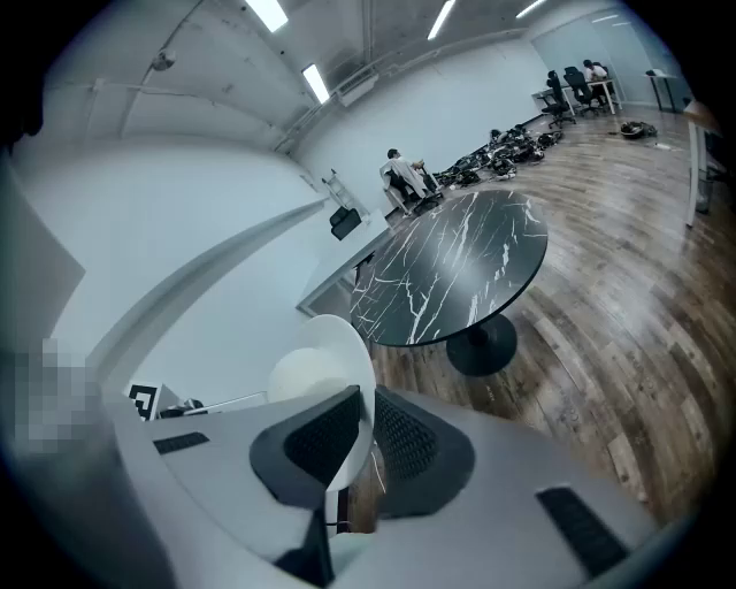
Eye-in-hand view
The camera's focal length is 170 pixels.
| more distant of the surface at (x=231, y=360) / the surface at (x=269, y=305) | The surface at (x=269, y=305) |
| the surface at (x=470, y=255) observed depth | 435 millimeters |
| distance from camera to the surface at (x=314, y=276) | 1615 millimeters |
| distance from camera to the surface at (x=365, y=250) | 1126 millimeters |
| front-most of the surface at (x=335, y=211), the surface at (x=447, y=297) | The surface at (x=447, y=297) |
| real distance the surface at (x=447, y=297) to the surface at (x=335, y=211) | 4009 millimeters |
